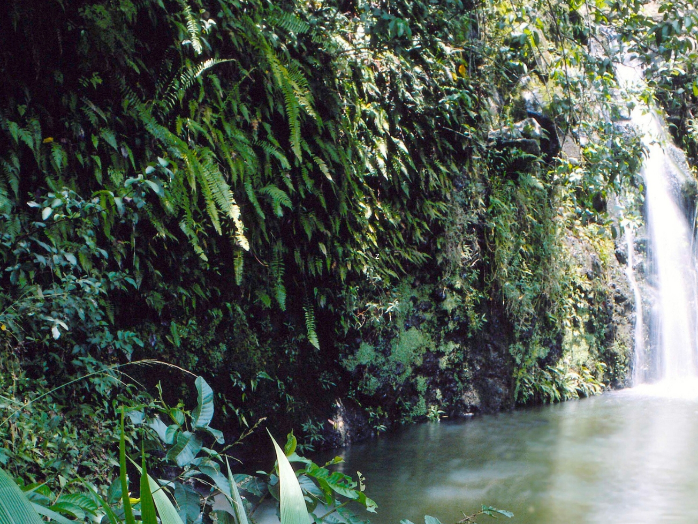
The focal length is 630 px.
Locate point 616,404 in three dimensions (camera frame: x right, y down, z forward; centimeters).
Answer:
(306, 162, 703)

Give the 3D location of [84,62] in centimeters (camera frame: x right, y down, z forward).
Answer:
(-159, -120, 383)

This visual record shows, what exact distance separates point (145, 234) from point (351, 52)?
99.6 inches

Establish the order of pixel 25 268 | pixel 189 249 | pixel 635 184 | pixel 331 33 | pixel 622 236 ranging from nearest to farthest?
pixel 25 268 < pixel 189 249 < pixel 331 33 < pixel 635 184 < pixel 622 236

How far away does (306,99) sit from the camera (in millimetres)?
4762

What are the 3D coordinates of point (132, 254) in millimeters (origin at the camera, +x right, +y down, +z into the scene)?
(-1389, -47, 4091)

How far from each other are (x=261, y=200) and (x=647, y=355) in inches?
238

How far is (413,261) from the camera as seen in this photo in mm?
6040

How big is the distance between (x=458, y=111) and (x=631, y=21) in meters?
1.80

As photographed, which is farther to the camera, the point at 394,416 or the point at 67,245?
the point at 394,416

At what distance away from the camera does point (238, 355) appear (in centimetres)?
480

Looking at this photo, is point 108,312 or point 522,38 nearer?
point 108,312

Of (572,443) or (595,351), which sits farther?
(595,351)

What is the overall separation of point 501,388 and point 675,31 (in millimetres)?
3856

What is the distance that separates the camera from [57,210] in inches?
131

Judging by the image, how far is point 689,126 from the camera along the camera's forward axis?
9664mm

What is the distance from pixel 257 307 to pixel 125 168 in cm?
152

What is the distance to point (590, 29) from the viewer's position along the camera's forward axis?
240 inches

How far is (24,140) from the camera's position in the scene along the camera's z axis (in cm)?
354

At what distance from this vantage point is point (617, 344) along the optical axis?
790 centimetres

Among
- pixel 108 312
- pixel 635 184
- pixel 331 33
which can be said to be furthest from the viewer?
pixel 635 184

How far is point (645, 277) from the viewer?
27.9 ft

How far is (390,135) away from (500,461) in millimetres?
3045
